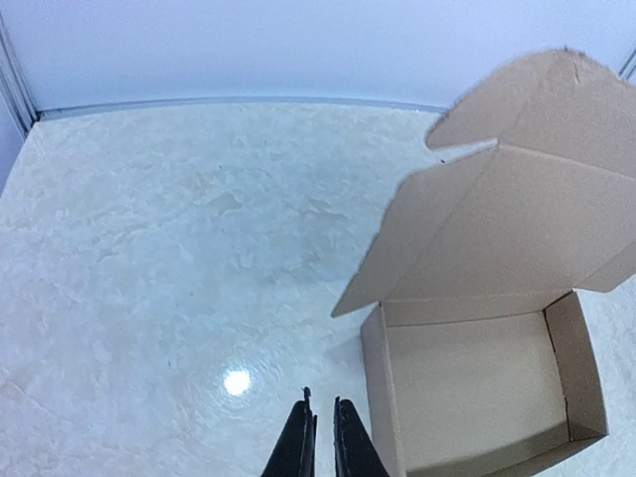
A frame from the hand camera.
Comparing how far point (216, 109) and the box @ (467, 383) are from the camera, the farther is point (216, 109).
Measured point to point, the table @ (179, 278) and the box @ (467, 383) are 32.1 centimeters apart.
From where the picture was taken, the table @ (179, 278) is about 33.9 centimeters away.
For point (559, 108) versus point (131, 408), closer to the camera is point (559, 108).
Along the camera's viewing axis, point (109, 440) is 24.1 centimeters out.
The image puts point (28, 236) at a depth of 32.4 centimeters.
